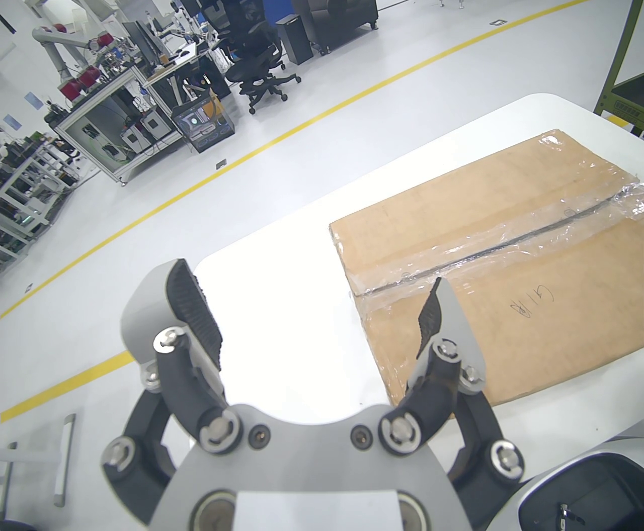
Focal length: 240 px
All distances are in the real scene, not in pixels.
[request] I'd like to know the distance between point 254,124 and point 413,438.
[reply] 2.88 meters
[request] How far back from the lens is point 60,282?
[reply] 2.29 meters
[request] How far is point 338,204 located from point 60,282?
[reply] 3.16 meters
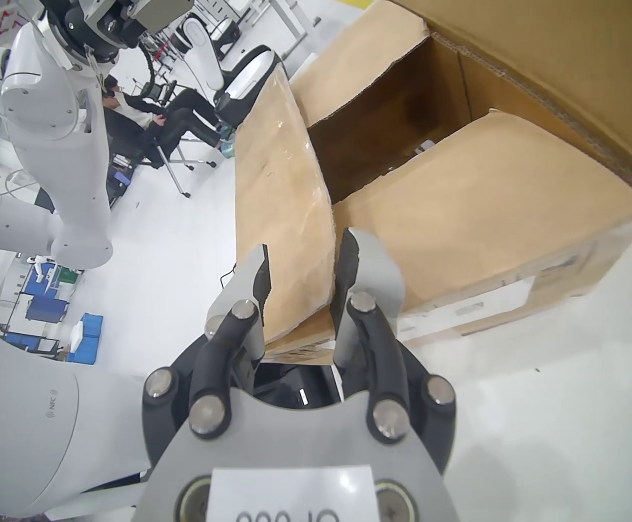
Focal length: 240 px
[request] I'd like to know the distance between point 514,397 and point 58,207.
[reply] 0.62 meters
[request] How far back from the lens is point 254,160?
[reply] 0.24 meters
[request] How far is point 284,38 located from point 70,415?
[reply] 3.25 meters
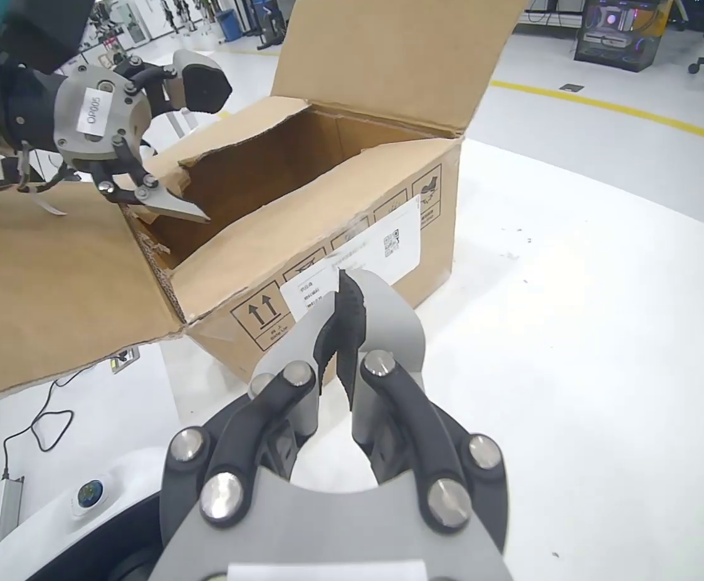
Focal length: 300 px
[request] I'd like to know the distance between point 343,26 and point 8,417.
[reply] 1.81 meters
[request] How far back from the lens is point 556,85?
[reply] 1.90 meters
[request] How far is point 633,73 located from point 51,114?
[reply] 2.94 meters
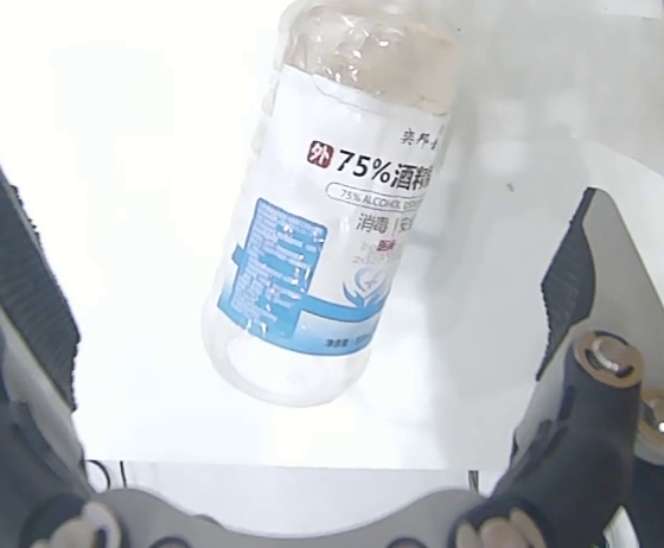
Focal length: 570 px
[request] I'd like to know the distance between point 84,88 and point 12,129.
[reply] 0.04 meters
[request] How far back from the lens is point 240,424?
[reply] 0.30 meters
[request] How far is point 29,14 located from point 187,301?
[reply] 0.15 meters
